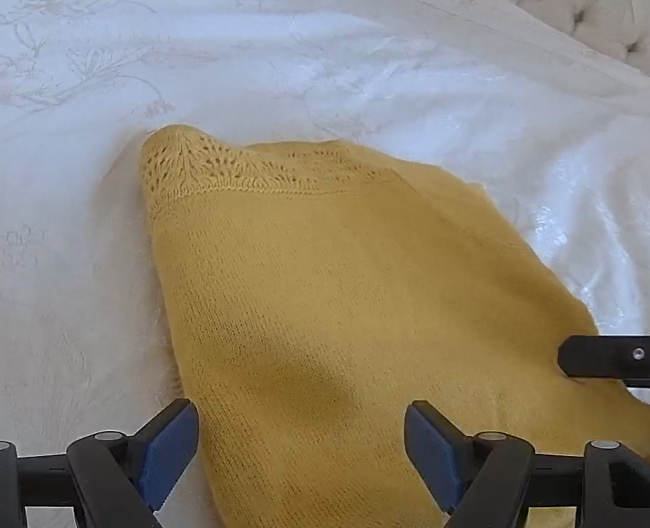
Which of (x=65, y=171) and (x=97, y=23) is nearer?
(x=65, y=171)

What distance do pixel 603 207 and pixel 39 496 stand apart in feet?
1.73

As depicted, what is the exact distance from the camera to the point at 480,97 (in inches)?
22.10

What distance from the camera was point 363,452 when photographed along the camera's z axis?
6.63 inches

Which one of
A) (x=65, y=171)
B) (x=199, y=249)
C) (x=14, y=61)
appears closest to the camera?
(x=199, y=249)

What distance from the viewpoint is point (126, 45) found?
1.318 ft

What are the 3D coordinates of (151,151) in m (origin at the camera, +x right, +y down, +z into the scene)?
(-0.093, -0.062, 0.264)

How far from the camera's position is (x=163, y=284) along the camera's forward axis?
212 millimetres

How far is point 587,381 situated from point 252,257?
167 millimetres

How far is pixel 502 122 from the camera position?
1.748 ft

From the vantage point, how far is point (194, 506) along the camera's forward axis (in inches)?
5.86

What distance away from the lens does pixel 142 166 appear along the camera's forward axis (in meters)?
0.26

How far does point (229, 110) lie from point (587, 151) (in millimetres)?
434

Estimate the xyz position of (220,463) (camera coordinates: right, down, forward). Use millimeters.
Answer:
(-33, 64, 155)

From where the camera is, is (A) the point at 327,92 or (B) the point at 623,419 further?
(A) the point at 327,92

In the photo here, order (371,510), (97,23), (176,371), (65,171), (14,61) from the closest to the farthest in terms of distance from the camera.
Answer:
(371,510) → (176,371) → (65,171) → (14,61) → (97,23)

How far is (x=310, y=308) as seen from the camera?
206 mm

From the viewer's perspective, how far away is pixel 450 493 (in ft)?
0.32

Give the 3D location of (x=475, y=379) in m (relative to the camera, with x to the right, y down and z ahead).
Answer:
(0.063, 0.048, 0.206)

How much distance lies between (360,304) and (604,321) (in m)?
0.21

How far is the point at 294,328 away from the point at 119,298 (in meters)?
0.08

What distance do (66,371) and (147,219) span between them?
0.10 m

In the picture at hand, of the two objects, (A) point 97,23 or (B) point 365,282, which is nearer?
(B) point 365,282
